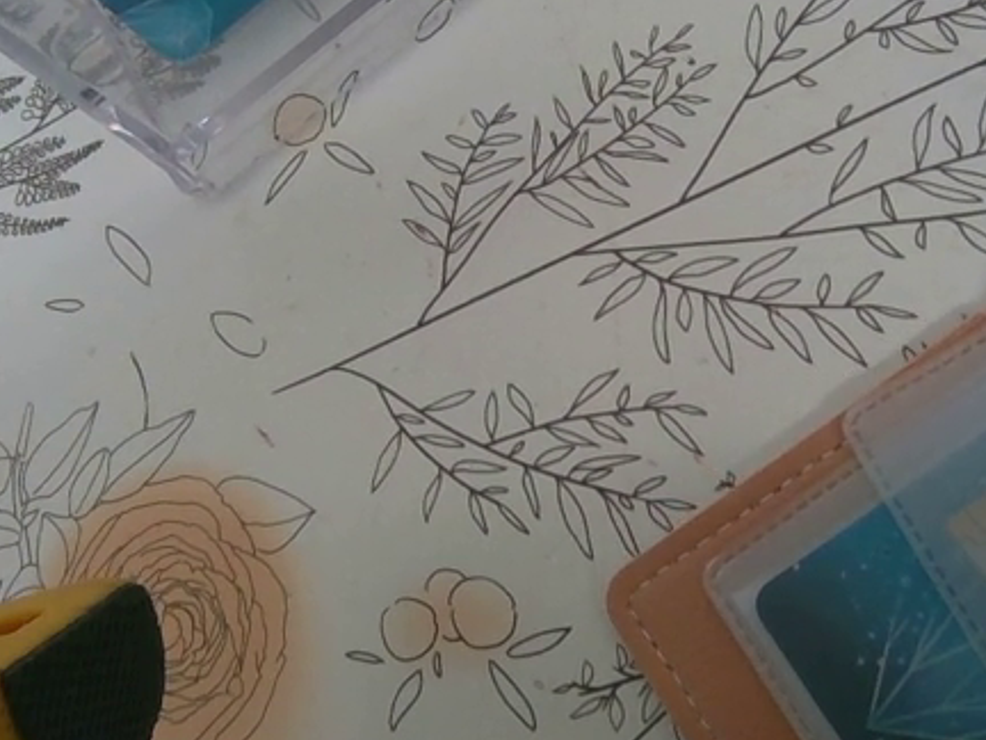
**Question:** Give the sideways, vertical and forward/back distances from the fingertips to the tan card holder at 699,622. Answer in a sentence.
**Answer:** Getting the fingertips onto the tan card holder at 699,622 requires moving 1.4 cm to the right, 1.2 cm down and 1.2 cm forward.

